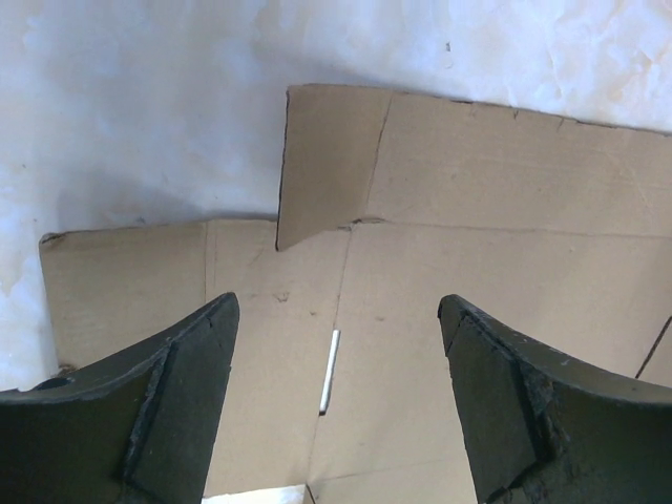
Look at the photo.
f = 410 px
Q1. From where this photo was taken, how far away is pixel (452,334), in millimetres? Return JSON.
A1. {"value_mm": 137}

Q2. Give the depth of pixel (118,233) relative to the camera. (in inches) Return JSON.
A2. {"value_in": 6.6}

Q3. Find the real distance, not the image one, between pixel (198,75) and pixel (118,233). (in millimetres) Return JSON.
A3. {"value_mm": 72}

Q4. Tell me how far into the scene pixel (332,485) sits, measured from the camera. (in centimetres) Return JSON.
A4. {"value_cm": 27.4}

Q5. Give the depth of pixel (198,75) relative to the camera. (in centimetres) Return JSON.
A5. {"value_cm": 15.1}

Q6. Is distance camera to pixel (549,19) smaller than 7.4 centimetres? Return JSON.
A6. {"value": false}

